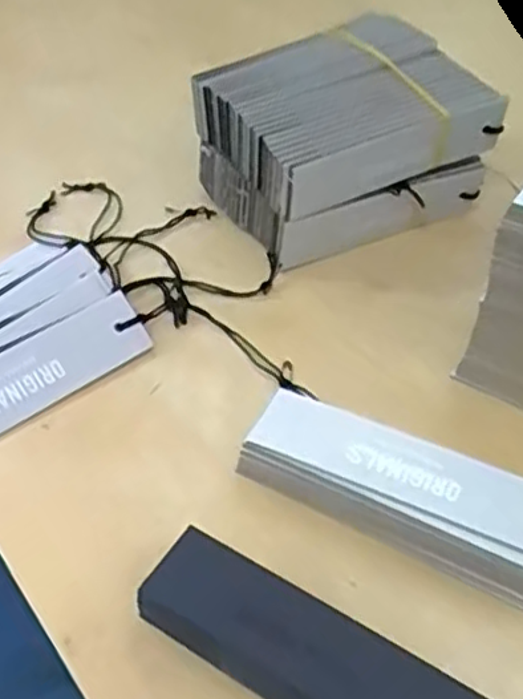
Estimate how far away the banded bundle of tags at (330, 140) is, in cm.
41.9
